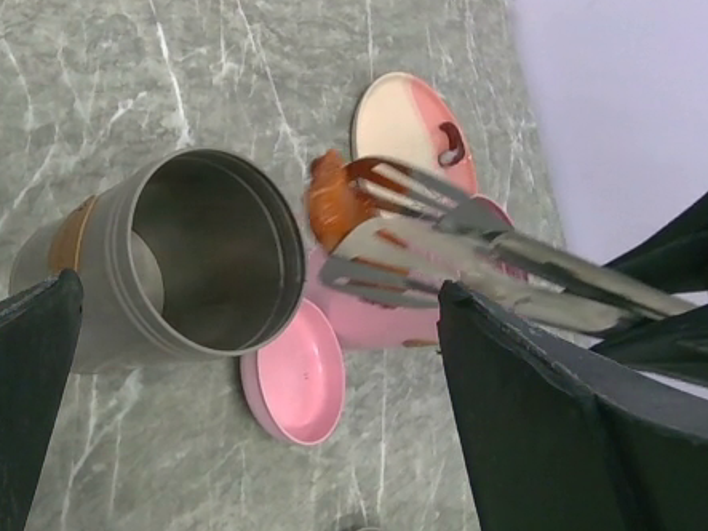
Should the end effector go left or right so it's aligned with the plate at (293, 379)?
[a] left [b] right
b
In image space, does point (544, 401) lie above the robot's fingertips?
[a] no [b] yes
a
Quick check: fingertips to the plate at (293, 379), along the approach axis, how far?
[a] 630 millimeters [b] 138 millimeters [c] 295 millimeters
b
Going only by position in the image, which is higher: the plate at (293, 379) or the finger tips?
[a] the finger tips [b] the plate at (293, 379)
a
